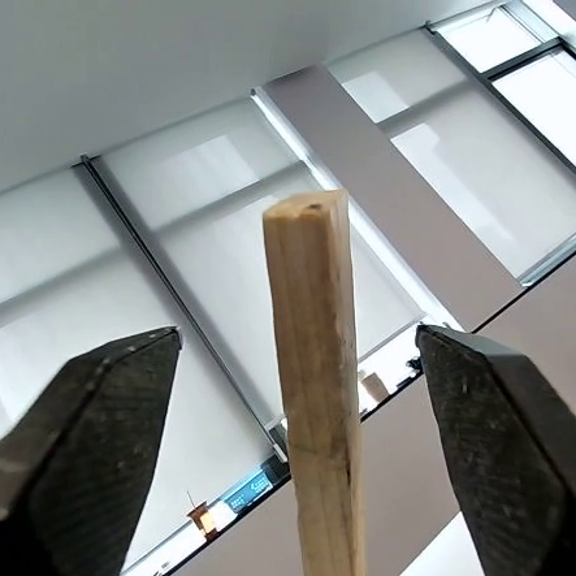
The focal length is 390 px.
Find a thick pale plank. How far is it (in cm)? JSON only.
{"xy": [306, 226], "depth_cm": 7.7}
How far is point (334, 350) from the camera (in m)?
0.08
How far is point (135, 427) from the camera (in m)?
0.08
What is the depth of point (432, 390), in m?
0.10
